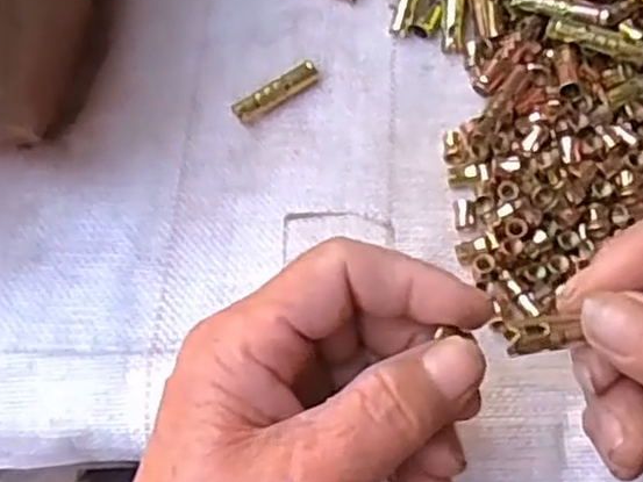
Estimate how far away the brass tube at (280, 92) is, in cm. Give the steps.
Edge pixels: (236, 117), (317, 68)
True size: about 4.0 cm
Size in pixels = sqrt((317 - 236)^2 + (117 - 68)^2) = 95 px
Focal length: about 810 px
Depth = focal length * true size / size in pixels = 810 * 4.0 / 95 = 34.1 cm
